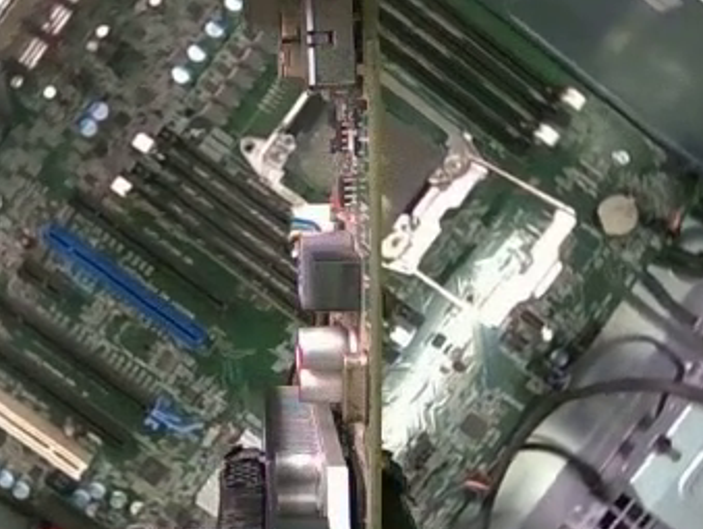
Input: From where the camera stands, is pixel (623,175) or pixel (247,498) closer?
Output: Pixel (247,498) is the nearer one.
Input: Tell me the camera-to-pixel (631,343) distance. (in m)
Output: Close to 0.417 meters.
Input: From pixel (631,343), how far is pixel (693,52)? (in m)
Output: Roughly 0.169 meters in a straight line.
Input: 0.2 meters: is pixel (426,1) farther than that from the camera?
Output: Yes
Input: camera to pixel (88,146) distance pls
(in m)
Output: It's 0.372 meters away.
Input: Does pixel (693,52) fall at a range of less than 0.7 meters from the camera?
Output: Yes
